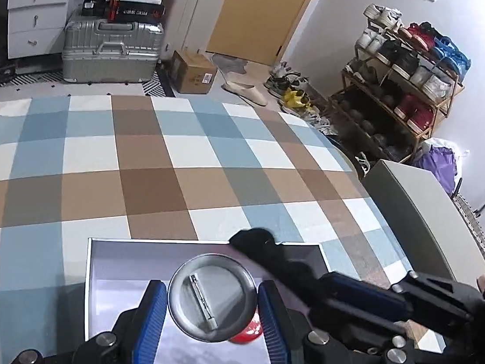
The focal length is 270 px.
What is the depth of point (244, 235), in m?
0.120
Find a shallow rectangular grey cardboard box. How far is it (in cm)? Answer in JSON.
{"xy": [107, 273], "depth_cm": 19.3}
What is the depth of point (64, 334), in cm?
16.8
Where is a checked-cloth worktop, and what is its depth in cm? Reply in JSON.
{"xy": [89, 168], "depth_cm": 26.9}
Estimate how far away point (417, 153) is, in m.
1.092
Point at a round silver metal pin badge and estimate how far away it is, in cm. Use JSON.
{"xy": [212, 302], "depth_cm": 12.0}
